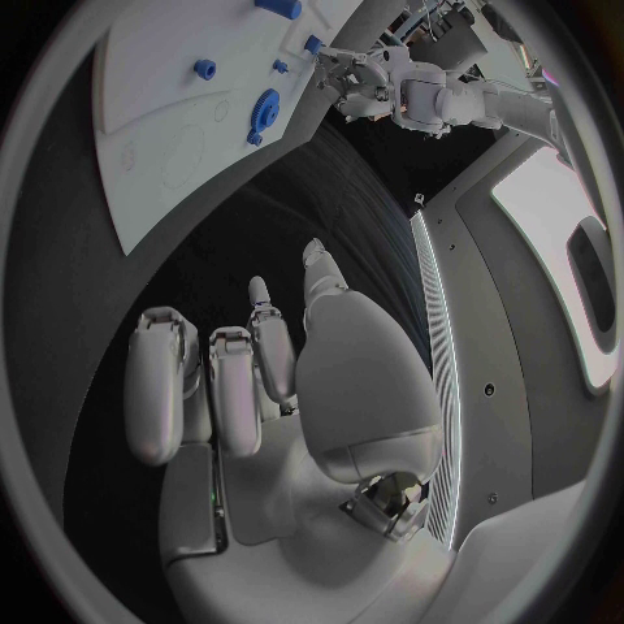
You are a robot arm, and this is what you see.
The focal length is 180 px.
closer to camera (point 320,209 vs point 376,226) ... point 320,209
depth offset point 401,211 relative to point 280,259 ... 187.6 cm
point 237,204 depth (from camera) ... 62.9 cm
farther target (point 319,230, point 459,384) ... point 459,384
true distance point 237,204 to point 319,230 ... 44.0 cm
